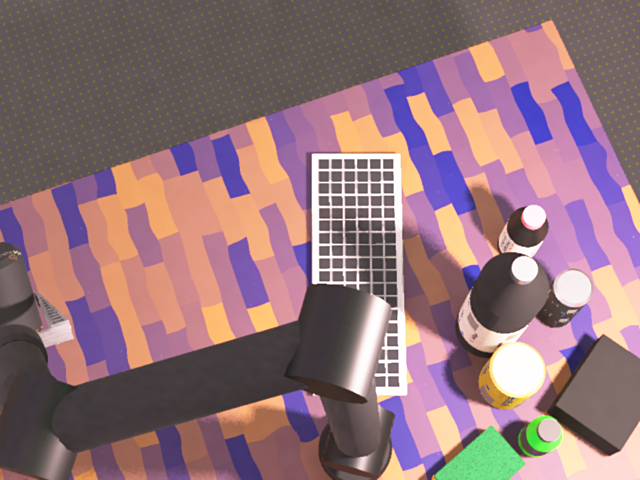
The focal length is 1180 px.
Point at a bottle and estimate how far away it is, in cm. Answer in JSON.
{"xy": [540, 436], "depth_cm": 153.9}
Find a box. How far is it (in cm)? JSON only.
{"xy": [602, 396], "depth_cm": 159.4}
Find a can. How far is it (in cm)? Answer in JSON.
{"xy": [566, 298], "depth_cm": 156.1}
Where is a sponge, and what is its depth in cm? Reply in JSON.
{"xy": [483, 460], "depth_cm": 159.2}
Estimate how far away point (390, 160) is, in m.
1.740
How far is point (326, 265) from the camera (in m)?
1.692
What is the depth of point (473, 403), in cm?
165.3
